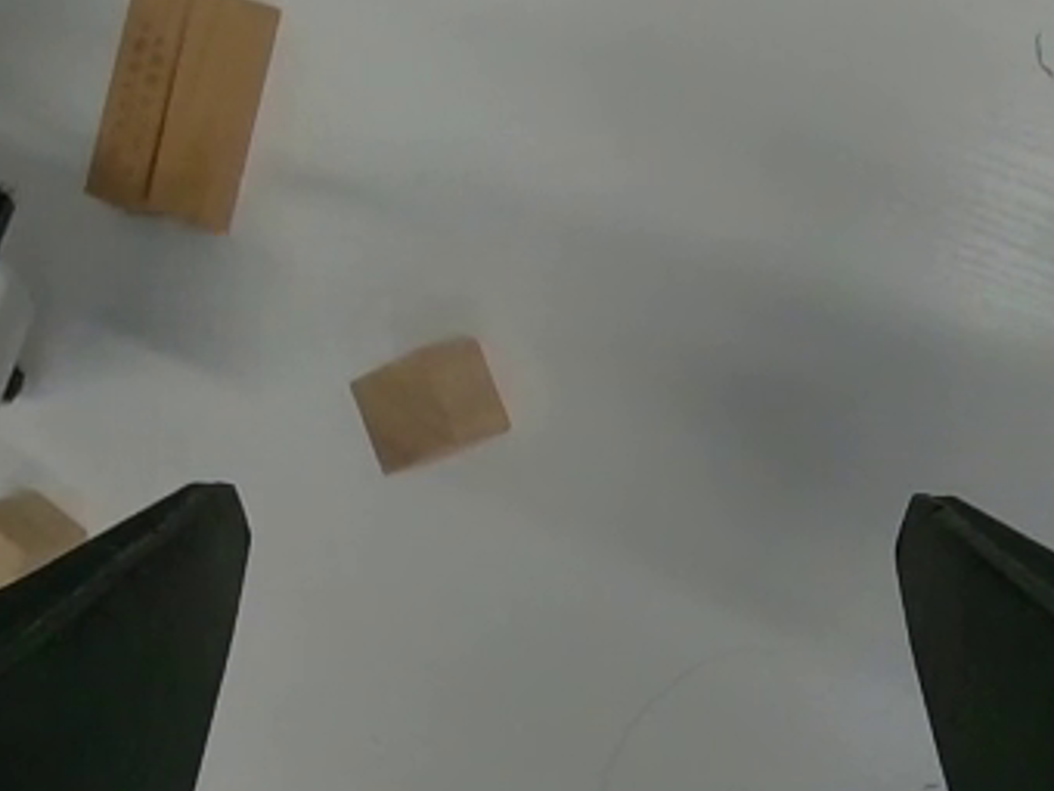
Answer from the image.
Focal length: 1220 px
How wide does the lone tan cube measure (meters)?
0.040 m
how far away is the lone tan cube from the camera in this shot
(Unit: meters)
0.343 m
